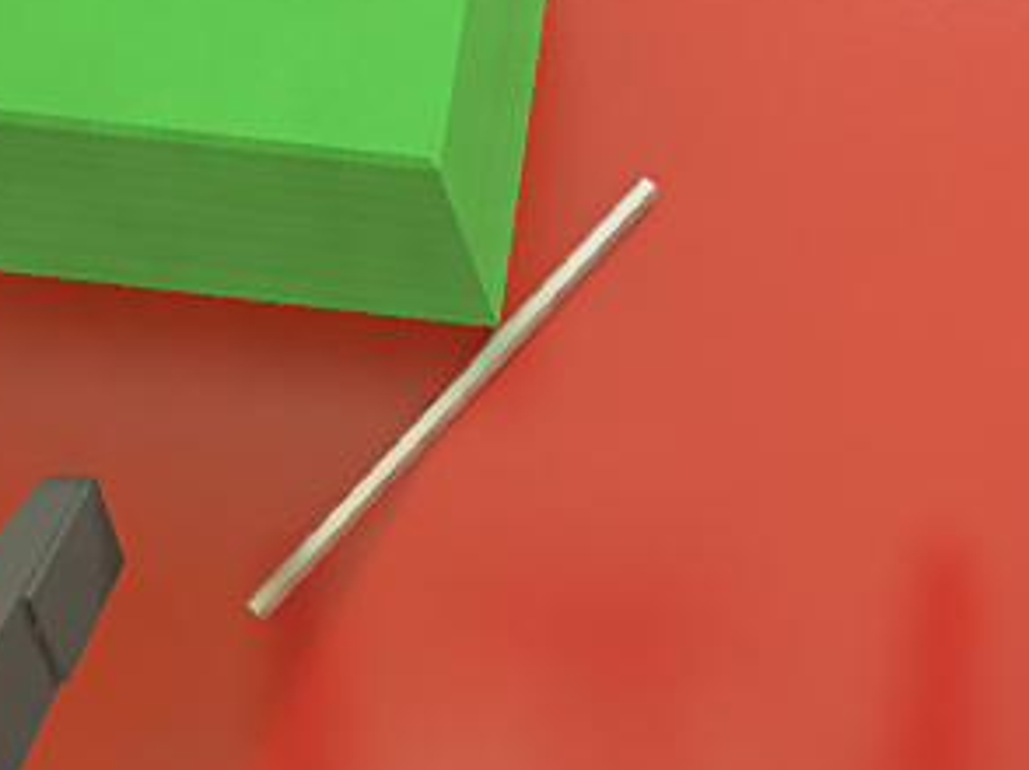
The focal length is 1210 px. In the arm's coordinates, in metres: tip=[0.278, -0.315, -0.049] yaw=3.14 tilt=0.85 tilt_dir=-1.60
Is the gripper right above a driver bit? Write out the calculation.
Driver bit: at (449, 400)
Where the gripper would land if lowered straight down: (631, 541)
Error right in the picture ≈ -0.025 m
Error up in the picture ≈ 0.018 m
Picture right, in the arm's axes = (cos(yaw), sin(yaw)) = (cos(3.14), sin(3.14)) = (-1.000, 0.002)
Picture up, in the arm's axes = (-sin(yaw), cos(yaw)) = (-0.002, -1.000)
Move = error right * picture right + error up * picture up = -0.025 * (-1.000, 0.002) + 0.018 * (-0.002, -1.000) = (0.025, -0.018) m
Target = tip + move = (0.278, -0.315) + (0.025, -0.018) = (0.303, -0.333) m
Length of the move = sqrt(0.025^2 + (-0.018)^2) = 0.031 m
Lined up (within 0.02 m)? 0.031 >= 0.02, so no
